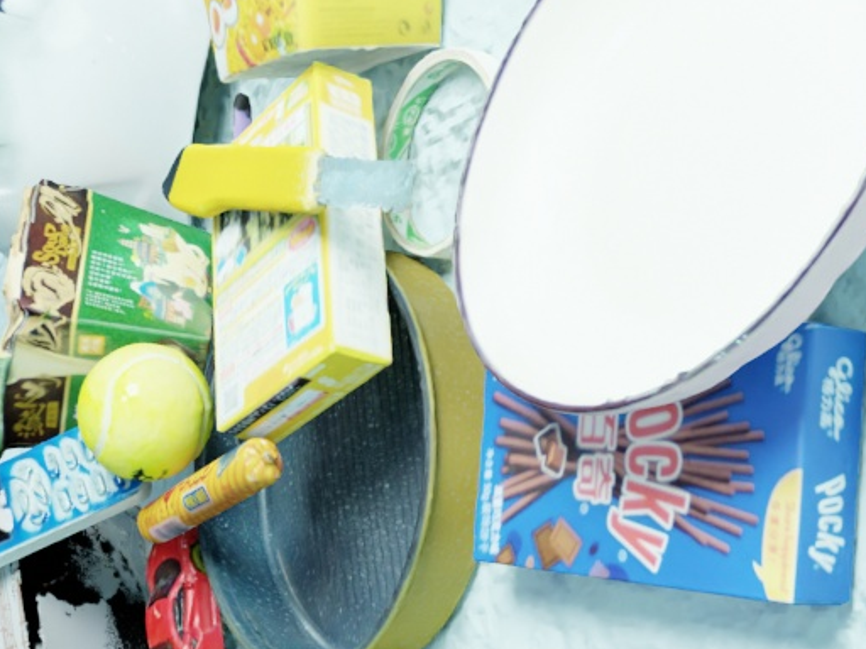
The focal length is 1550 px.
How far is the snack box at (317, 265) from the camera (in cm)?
65.6
